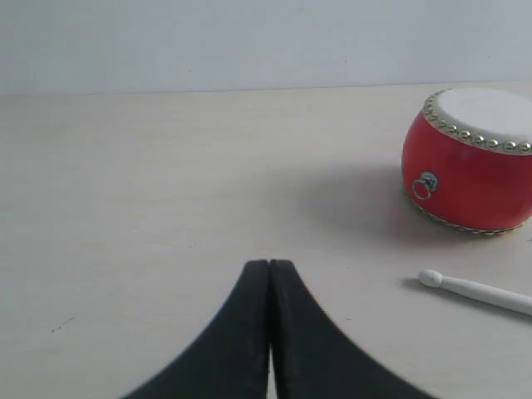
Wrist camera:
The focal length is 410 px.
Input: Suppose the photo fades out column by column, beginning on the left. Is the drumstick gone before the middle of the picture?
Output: no
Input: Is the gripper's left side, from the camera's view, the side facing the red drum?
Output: no
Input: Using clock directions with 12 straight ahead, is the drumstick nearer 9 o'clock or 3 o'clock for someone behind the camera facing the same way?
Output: 3 o'clock
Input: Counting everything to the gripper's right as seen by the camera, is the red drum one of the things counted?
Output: yes
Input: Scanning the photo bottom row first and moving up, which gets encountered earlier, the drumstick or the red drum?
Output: the drumstick
